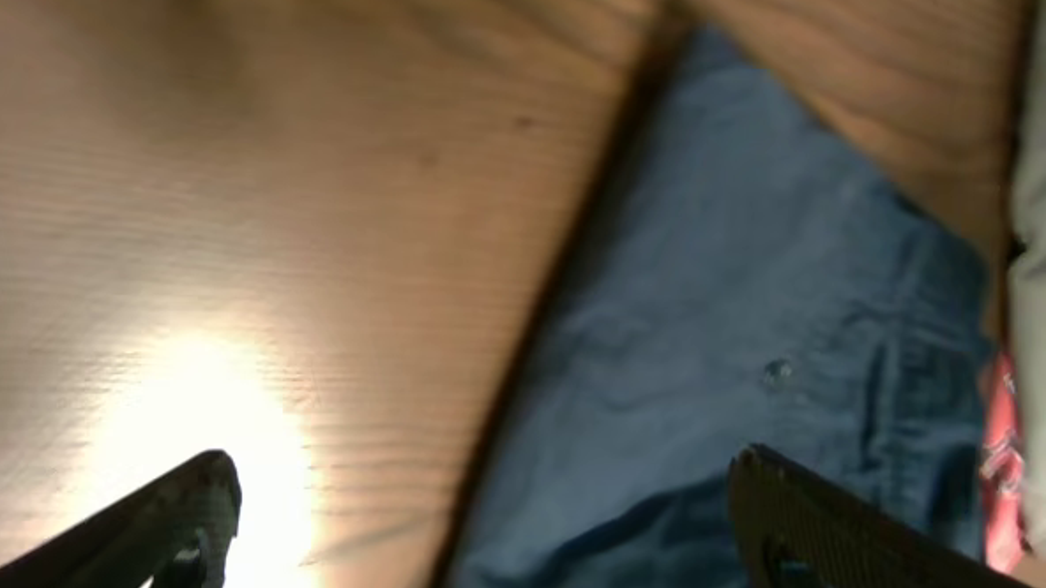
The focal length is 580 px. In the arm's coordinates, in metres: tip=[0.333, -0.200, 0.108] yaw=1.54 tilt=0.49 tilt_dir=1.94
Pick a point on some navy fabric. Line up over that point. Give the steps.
Navy fabric: pixel (760, 320)
Spot straight below the gripper: (329, 288)
Gap right in the image ~ 0.197 m
Gap up in the image ~ -0.036 m
Image right, in the arm's axes = (cos(yaw), sin(yaw)) = (cos(1.54), sin(1.54)) = (0.031, 1.000)
Image up, in the arm's axes = (-sin(yaw), cos(yaw)) = (-1.000, 0.031)
Move = gap right * image right + gap up * image up = 0.197 * (0.031, 1.000) + (-0.036) * (-1.000, 0.031) = (0.042, 0.196) m
New position = tip + move = (0.333, -0.200) + (0.042, 0.196) = (0.375, -0.004) m
Distance to move = sqrt(0.042**2 + 0.196**2) = 0.200 m
Lined up before the move (within 0.02 m)? 0.200 >= 0.02, so no
